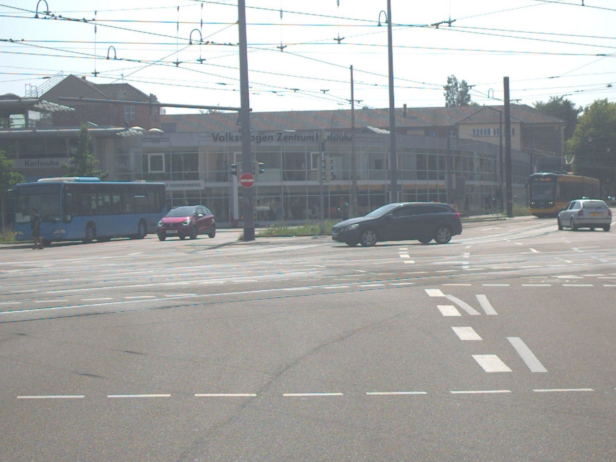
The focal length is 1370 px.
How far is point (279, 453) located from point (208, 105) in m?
48.2

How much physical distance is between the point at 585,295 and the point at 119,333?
28.2ft

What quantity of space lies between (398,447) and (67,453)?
2.10m

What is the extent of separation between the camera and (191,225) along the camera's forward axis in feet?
203

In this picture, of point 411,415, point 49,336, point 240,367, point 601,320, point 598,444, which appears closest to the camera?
point 598,444

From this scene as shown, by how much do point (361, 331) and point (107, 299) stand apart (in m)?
6.50

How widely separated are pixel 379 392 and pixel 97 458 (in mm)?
3711

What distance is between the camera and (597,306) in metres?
19.7

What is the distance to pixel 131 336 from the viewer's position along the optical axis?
1599cm

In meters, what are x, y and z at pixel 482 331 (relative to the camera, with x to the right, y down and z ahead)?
(2.14, 1.22, 16.69)

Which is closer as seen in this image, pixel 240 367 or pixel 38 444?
pixel 38 444

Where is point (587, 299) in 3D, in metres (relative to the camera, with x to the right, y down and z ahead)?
(4.31, 1.04, 21.00)

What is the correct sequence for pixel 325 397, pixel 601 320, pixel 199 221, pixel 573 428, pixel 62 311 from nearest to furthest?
pixel 573 428 → pixel 325 397 → pixel 601 320 → pixel 62 311 → pixel 199 221

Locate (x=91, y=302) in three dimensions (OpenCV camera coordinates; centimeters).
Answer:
(-333, 109, 2106)

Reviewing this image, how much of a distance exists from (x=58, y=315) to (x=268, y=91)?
37.4 meters

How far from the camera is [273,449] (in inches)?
341

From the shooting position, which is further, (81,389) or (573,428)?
(81,389)

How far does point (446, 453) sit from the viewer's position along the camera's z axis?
864cm

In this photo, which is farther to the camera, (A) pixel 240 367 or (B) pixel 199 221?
(B) pixel 199 221

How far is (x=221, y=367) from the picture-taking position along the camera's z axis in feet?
43.1

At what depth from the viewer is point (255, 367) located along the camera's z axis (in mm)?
13227

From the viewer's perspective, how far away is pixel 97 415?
10108mm

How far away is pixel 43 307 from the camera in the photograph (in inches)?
795
